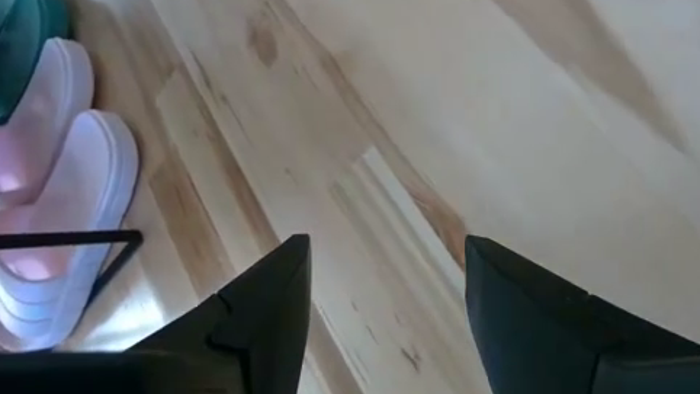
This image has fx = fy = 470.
Input: Measure the straight-line distance from the spot at pixel <687, 185> to the spot at pixel <180, 186>.
a) 48.2 centimeters b) 31.1 centimeters
Output: b) 31.1 centimeters
Input: between the spot at pixel <633, 108> and the spot at pixel <172, 67> which is further from camera
a) the spot at pixel <172, 67> b) the spot at pixel <633, 108>
Output: a) the spot at pixel <172, 67>
Input: Can you tell how far the spot at pixel <497, 138> is from the camera?
a) 22.2 centimeters b) 39.2 centimeters c) 69.1 centimeters
Output: a) 22.2 centimeters
Input: Quick one: the spot at pixel <180, 186> or the spot at pixel <2, 327>, which is farther out from the camera?
a) the spot at pixel <180, 186> b) the spot at pixel <2, 327>
Output: b) the spot at pixel <2, 327>
